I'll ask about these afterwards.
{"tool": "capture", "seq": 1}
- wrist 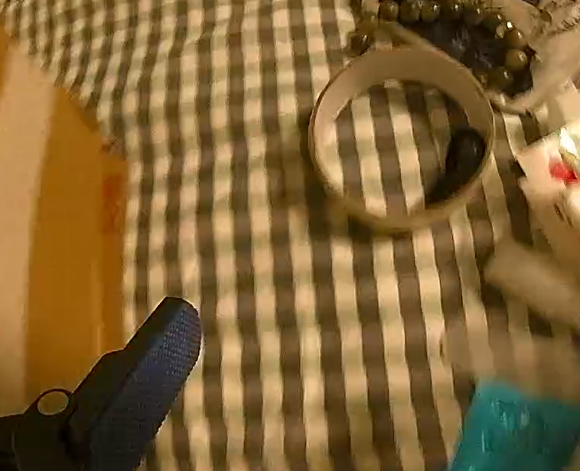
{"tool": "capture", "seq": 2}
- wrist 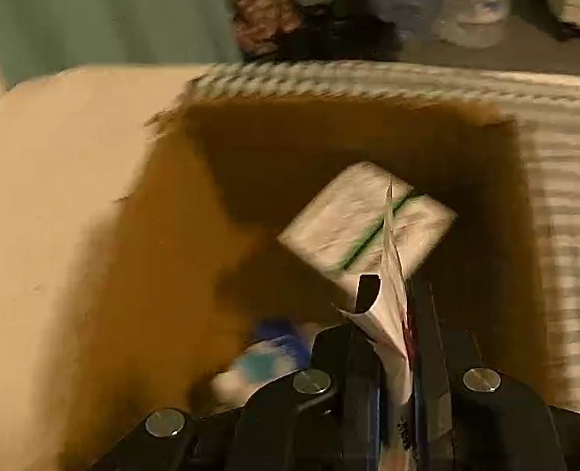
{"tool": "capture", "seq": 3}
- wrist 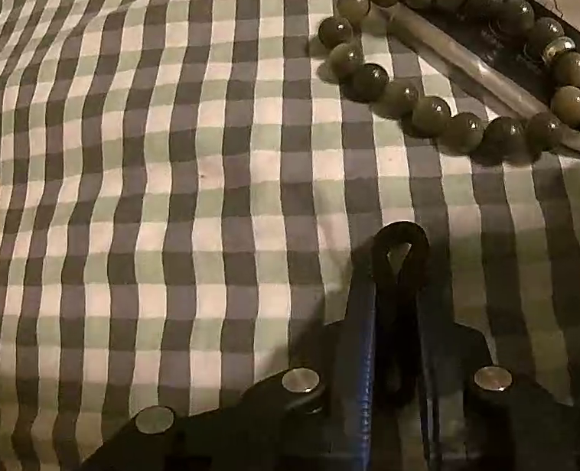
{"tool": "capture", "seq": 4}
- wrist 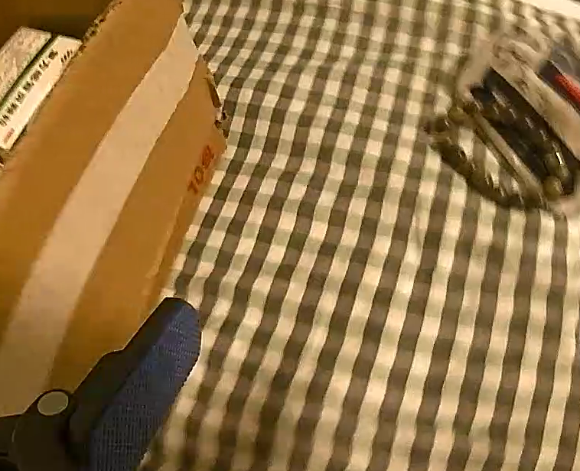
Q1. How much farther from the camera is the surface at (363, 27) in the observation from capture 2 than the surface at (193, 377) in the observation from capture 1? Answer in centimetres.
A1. 127.0

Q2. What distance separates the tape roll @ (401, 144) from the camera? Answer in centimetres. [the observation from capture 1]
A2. 21.1

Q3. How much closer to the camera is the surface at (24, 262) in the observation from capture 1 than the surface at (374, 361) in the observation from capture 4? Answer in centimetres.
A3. 6.6

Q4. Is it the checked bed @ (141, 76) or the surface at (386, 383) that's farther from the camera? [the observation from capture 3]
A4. checked bed @ (141, 76)

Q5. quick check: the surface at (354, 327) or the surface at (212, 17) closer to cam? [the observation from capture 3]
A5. surface at (354, 327)

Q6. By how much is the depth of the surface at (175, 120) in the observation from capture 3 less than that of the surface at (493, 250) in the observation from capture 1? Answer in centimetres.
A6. 4.1

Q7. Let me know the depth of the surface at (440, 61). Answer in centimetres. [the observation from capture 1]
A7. 20.2

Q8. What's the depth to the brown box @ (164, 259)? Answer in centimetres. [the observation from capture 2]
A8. 32.3

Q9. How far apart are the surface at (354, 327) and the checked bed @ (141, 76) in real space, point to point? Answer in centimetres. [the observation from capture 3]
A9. 11.9

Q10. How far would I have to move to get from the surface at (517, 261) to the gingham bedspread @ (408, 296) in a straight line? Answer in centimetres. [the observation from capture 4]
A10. 5.9

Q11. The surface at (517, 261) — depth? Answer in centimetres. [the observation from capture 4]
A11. 21.7

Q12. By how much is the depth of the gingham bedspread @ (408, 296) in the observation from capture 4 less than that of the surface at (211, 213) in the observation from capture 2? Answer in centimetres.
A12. 15.8

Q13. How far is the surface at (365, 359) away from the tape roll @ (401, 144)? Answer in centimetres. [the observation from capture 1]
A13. 9.9

